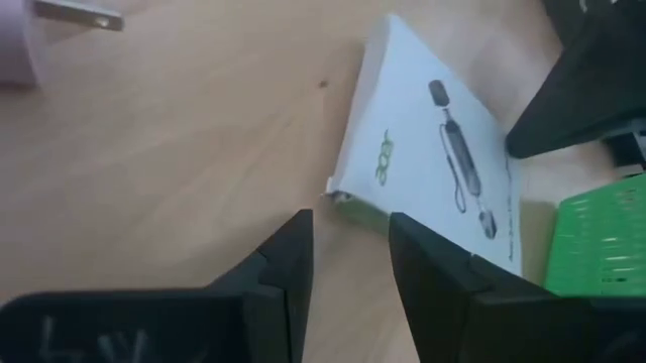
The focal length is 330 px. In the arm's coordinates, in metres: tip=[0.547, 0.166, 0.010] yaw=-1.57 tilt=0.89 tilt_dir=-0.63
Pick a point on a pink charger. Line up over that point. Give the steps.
Pink charger: pixel (21, 36)
Going straight down, the gripper lands at: (336, 237)
Gap right in the picture: about -0.090 m
Gap up in the picture: about 0.030 m
Picture right, in the arm's axes = (cos(yaw), sin(yaw)) = (cos(-1.57), sin(-1.57)) = (0.001, -1.000)
Picture up, in the arm's axes = (-sin(yaw), cos(yaw)) = (1.000, 0.001)
Move = gap right * picture right + gap up * picture up = -0.090 * (0.001, -1.000) + 0.030 * (1.000, 0.001) = (0.030, 0.090) m
Target = tip + move = (0.547, 0.166) + (0.030, 0.090) = (0.577, 0.256) m
Distance to move = sqrt(0.030^2 + 0.090^2) = 0.095 m
Lined up before the move (within 0.02 m)? 0.095 >= 0.02, so no
